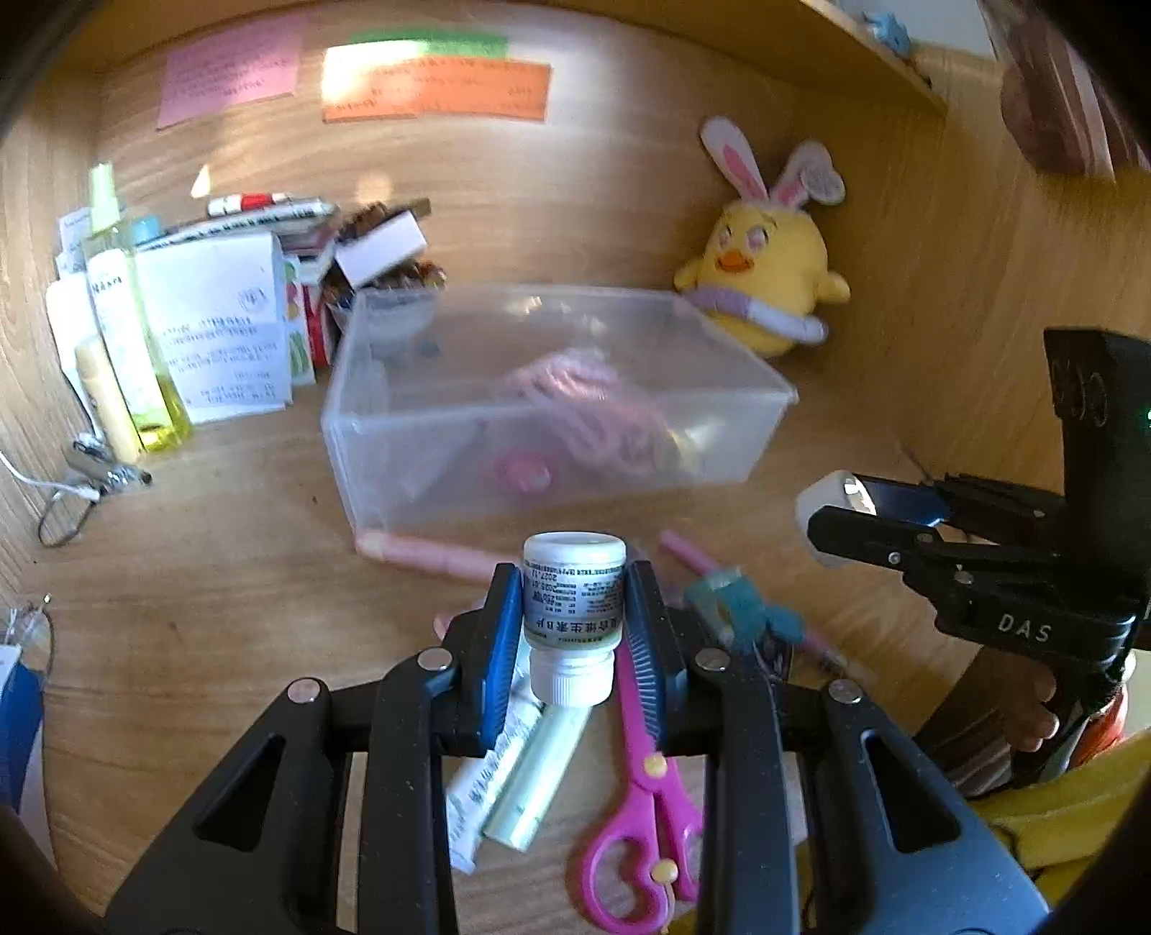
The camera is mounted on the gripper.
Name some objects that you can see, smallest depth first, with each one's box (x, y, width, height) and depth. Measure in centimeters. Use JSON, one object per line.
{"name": "light green tube", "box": [483, 706, 108, 146], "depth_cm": 11.7}
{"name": "pink cable", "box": [356, 530, 161, 55], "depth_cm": 19.7}
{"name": "pink cable", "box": [660, 529, 60, 48], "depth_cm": 22.8}
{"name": "clear plastic box", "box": [322, 285, 476, 247], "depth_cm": 30.8}
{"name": "yellow plush toy", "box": [675, 117, 175, 240], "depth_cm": 37.7}

